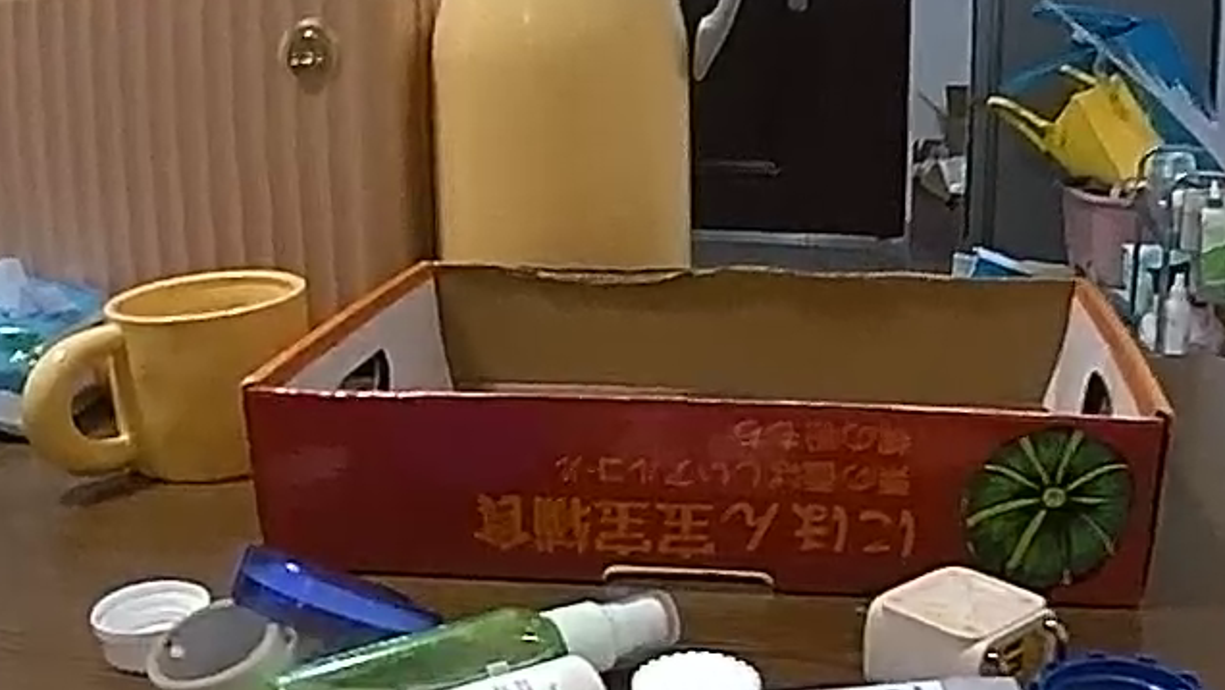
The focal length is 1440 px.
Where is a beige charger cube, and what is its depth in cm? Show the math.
Location: (958, 625)
Edges: (865, 625), (1062, 625)
Size in the image = 1062 − 865 = 197 px
Real size ≈ 5.8 cm
Depth = focal length × real size / size in the image = 1440 × 5.8 / 197 = 42.4 cm
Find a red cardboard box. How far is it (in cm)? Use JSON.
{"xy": [713, 496], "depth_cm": 48.8}
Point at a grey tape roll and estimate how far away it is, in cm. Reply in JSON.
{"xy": [212, 673], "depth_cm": 41.0}
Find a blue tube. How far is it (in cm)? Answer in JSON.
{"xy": [322, 592], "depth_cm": 40.7}
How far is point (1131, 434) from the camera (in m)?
0.47
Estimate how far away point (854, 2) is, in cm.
462.4
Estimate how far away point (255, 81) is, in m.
0.70
